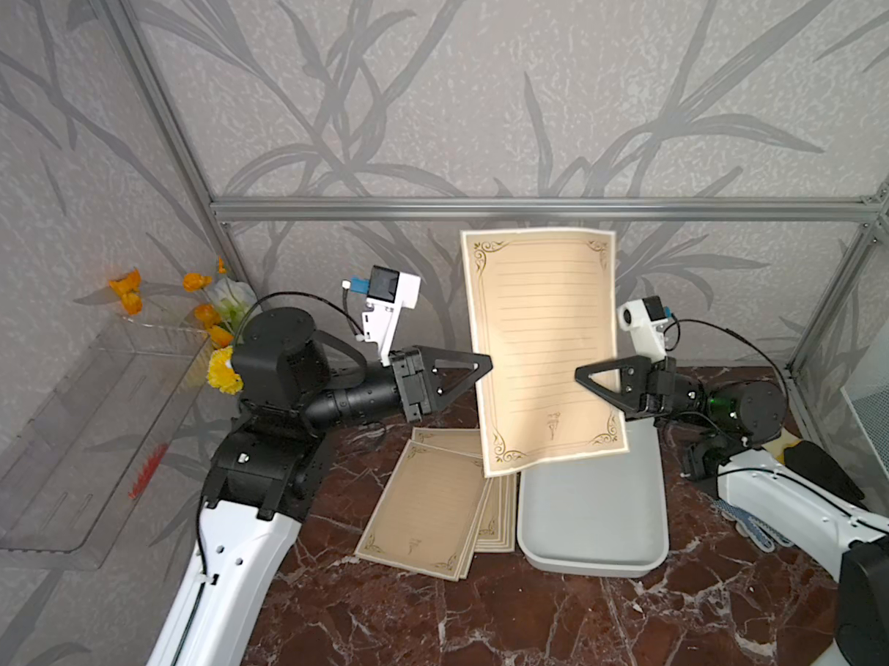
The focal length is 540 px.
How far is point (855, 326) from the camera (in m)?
1.076
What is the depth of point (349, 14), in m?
0.759
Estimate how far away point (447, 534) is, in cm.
96.1
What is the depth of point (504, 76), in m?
0.825
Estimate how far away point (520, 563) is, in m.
0.927
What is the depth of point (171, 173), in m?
0.878
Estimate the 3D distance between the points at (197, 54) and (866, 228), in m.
1.138
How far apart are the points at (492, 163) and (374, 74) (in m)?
0.219
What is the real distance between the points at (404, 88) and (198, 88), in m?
0.313
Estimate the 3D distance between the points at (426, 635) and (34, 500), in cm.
53.9
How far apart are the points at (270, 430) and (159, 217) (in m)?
0.610
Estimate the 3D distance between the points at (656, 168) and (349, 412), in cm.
72.1
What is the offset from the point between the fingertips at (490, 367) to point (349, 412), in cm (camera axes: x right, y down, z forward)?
-12.8, 4.6, -5.1
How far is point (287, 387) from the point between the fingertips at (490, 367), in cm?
19.7
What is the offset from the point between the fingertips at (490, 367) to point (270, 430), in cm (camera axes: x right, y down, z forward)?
-19.2, 6.2, -7.3
